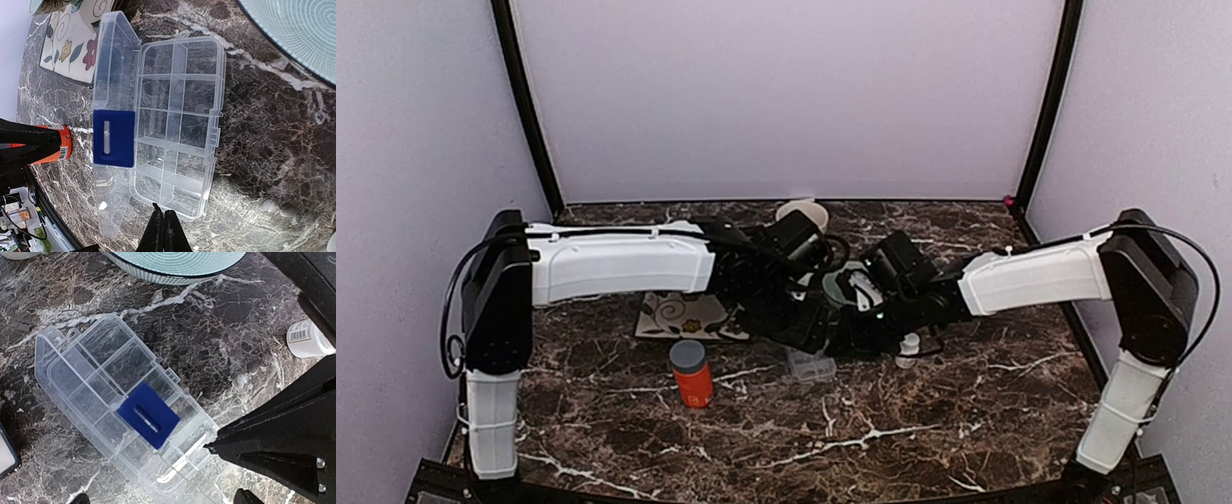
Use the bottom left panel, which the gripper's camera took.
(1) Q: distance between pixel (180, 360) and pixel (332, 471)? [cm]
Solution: 13.0 centimetres.
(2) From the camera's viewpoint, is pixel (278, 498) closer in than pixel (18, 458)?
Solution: No.
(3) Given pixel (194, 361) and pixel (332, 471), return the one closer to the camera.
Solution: Pixel (332, 471).
